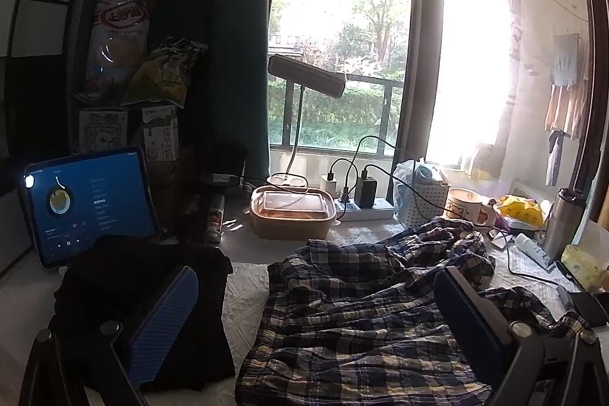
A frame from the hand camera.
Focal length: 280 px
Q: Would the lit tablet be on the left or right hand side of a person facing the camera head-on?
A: right
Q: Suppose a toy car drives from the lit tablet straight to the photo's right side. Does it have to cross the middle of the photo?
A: yes
